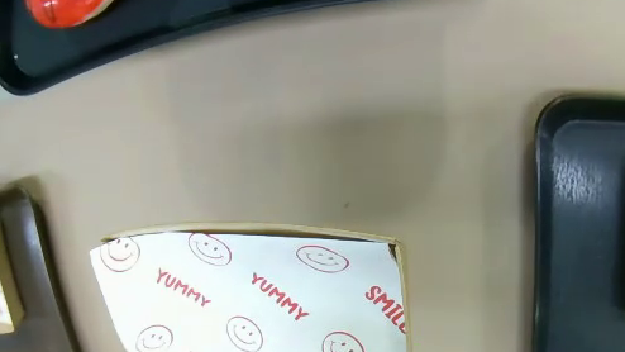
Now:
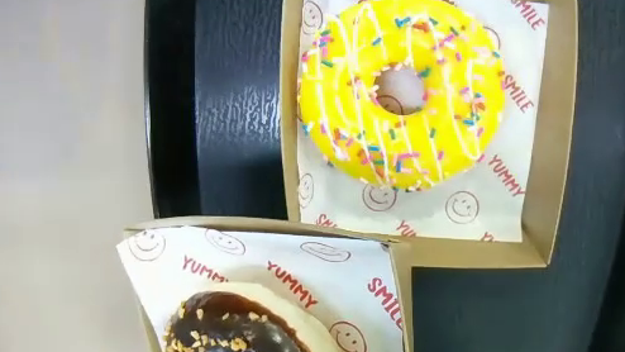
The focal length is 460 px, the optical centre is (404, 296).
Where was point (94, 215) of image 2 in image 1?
[445, 322]
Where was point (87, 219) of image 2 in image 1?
[438, 325]
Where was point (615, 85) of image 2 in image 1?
out of view
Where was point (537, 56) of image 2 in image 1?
out of view
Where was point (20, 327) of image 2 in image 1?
out of view
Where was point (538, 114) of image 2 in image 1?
out of view
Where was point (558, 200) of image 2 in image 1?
out of view
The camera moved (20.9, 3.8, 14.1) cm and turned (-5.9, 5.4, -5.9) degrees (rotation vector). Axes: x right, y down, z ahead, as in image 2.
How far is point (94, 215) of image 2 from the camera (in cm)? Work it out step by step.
Match in image 1: (445, 322)
Lens distortion: too large to triangulate
Depth by eye ≈ 26.0 cm
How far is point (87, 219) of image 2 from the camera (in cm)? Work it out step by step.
Match in image 1: (438, 325)
Lens distortion: too large to triangulate
Depth by eye ≈ 26.1 cm
